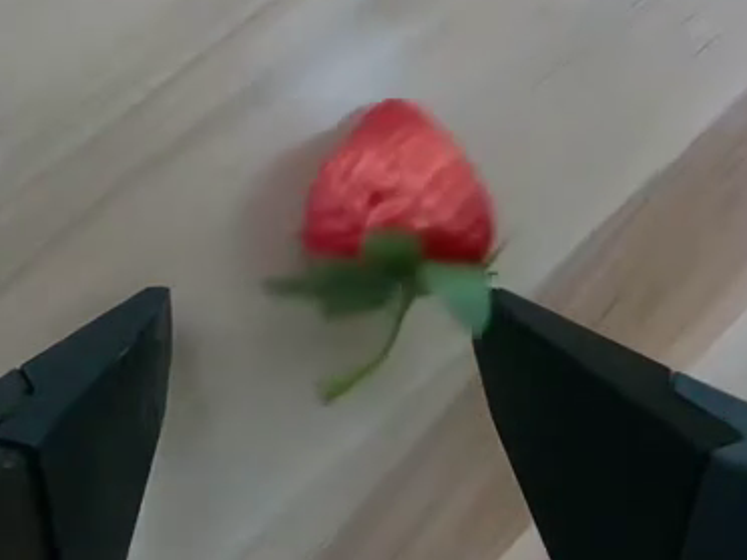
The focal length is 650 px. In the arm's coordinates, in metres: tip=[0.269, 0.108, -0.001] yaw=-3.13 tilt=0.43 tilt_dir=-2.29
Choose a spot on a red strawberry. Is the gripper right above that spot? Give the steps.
Red strawberry: at (396, 203)
Where the gripper would land: (305, 305)
Gap right in the image ~ 0.014 m
Gap up in the image ~ 0.020 m
Image right, in the arm's axes = (cos(yaw), sin(yaw)) = (cos(-3.13), sin(-3.13)) = (-1.000, -0.012)
Image up, in the arm's axes = (-sin(yaw), cos(yaw)) = (0.012, -1.000)
Move = gap right * image right + gap up * image up = 0.014 * (-1.000, -0.012) + 0.020 * (0.012, -1.000) = (-0.014, -0.020) m
New position = tip + move = (0.269, 0.108) + (-0.014, -0.020) = (0.255, 0.088) m
Length of the move = sqrt((-0.014)**2 + (-0.020)**2) = 0.024 m
Lined up (within 0.02 m)? 0.024 >= 0.02, so no
